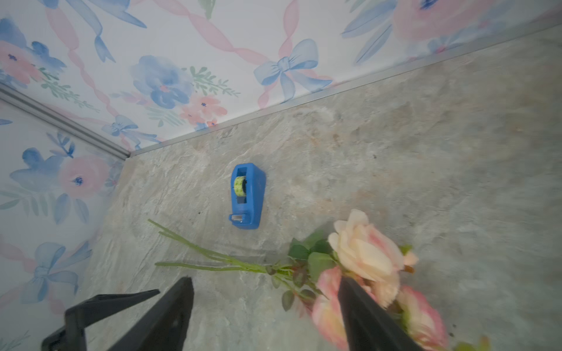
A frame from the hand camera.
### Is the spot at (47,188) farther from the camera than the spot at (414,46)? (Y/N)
Y

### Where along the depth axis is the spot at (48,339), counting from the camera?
19.2 cm

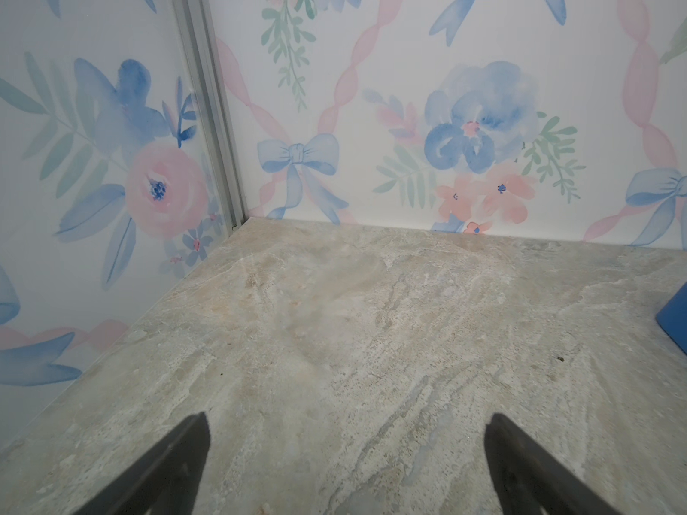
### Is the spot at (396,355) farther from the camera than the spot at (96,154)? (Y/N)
N

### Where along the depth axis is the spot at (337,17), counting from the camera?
38.0 cm

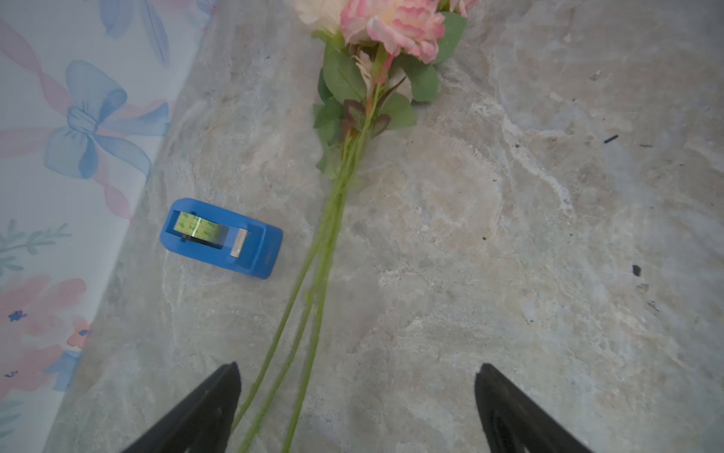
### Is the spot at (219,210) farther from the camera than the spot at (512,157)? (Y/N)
Y

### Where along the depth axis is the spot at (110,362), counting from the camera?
31.1 cm

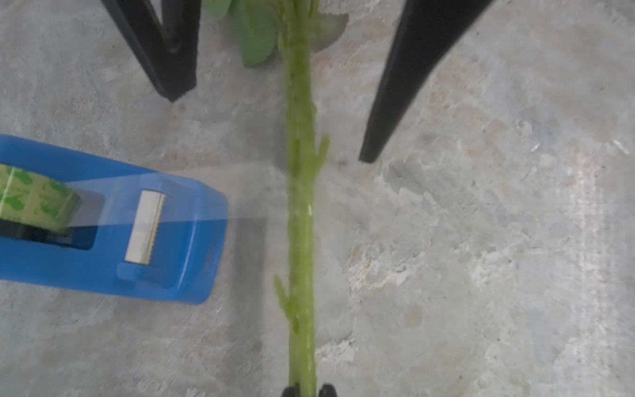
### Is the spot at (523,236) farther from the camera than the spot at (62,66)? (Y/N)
N

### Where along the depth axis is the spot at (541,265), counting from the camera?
13.3 cm

